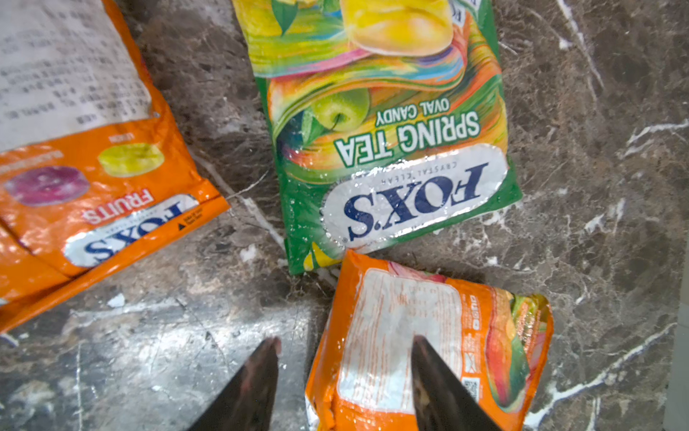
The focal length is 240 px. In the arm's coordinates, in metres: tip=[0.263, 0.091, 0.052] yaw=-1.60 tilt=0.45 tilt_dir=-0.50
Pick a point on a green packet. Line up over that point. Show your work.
Green packet: at (379, 77)
Where the gripper would land: (334, 330)
Gap right in the image ≈ 0.018 m
Gap up in the image ≈ 0.103 m
Image right, in the arm's axes = (cos(yaw), sin(yaw)) = (cos(-1.60), sin(-1.60)) = (-0.029, -1.000)
Image up, in the arm's axes = (-sin(yaw), cos(yaw)) = (1.000, -0.029)
Move = gap right * image right + gap up * image up = 0.018 * (-0.029, -1.000) + 0.103 * (1.000, -0.029) = (0.102, -0.021) m
New position = tip + move = (0.263, 0.091) + (0.102, -0.021) = (0.365, 0.070) m
Length of the move = sqrt(0.102^2 + (-0.021)^2) = 0.104 m
Lined up already (within 0.02 m)? 0.104 >= 0.02, so no
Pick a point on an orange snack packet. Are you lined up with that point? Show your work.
Orange snack packet: at (486, 328)
Where the gripper would land: (334, 330)
Gap right in the image ≈ 0.085 m
Gap up in the image ≈ -0.011 m
Image right, in the arm's axes = (cos(yaw), sin(yaw)) = (cos(-1.60), sin(-1.60)) = (-0.029, -1.000)
Image up, in the arm's axes = (-sin(yaw), cos(yaw)) = (1.000, -0.029)
Move = gap right * image right + gap up * image up = 0.085 * (-0.029, -1.000) + (-0.011) * (1.000, -0.029) = (-0.013, -0.085) m
New position = tip + move = (0.263, 0.091) + (-0.013, -0.085) = (0.250, 0.006) m
Length of the move = sqrt((-0.013)^2 + (-0.085)^2) = 0.086 m
Lined up (within 0.02 m)? 0.086 >= 0.02, so no
